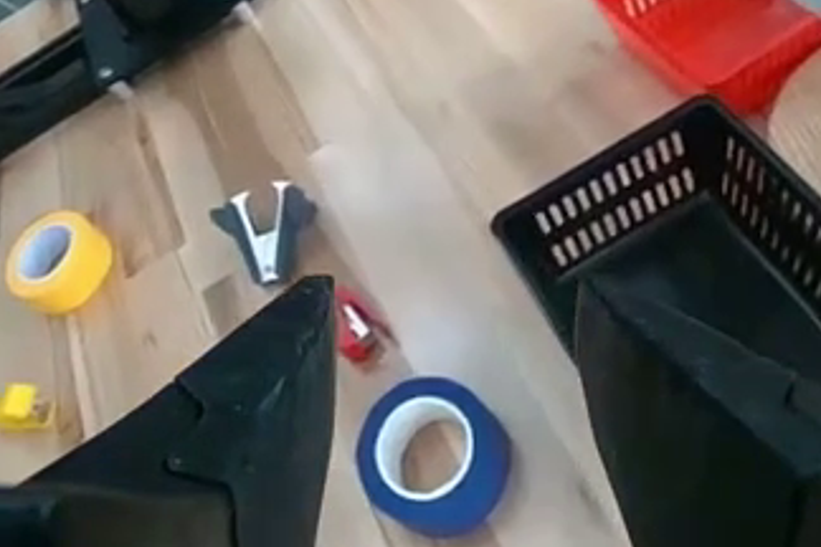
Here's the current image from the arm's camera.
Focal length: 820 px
[INFO] gripper lateral delta to the black slotted plastic basket seen at (682, 216): 12.2 centimeters right
[INFO] Wrist camera up/down from the tool axis toward the blue tape roll seen at (444, 510): down
[INFO] lens-to-black slotted plastic basket seen at (682, 216) distance: 37.6 centimeters
